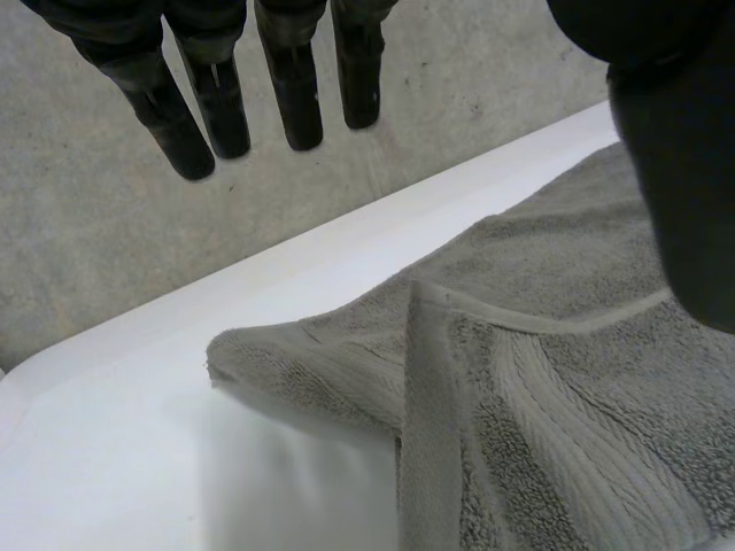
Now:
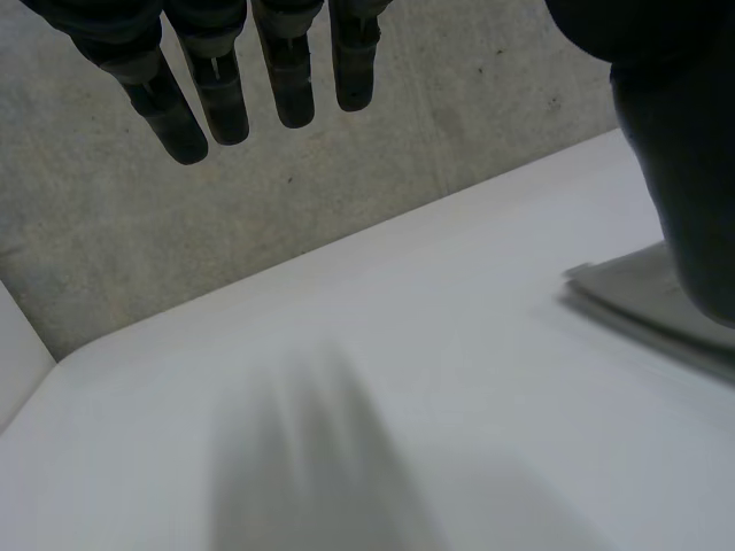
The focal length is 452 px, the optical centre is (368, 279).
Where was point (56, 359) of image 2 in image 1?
[5, 371]
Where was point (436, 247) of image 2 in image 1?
[365, 250]
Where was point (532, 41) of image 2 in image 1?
[453, 54]
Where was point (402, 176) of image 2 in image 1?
[338, 181]
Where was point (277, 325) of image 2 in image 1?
[219, 328]
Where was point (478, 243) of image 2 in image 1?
[400, 246]
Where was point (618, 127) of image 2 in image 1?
[536, 131]
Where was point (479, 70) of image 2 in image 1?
[405, 81]
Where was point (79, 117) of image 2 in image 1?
[15, 134]
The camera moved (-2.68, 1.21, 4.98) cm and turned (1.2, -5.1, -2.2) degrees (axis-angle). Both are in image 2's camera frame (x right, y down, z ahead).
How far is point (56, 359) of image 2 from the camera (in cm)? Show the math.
Match in image 1: (5, 371)
Lens distortion: small
With the camera's turn undone = (5, 371) rotated by (-1.2, 5.1, 2.2) degrees = (63, 362)
Shift in x = 63 - 56 = 7 px, too small to triangulate
Estimated depth ≈ 55.6 cm
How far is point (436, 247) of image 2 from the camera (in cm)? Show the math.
Match in image 1: (365, 250)
Lens distortion: small
With the camera's turn undone = (365, 250) rotated by (-1.2, 5.1, 2.2) degrees = (406, 260)
Shift in x = 406 - 436 = -30 px
Pixels from centre = 406 - 368 = 38 px
Depth = (focal length · move right - pixels from centre · move ahead) / shift = (452 · (-2.68) - 38 · 4.98) / (-30) = (-1211.36 - 189.24) / (-30) = -1400.6 / (-30) = 46.7 cm
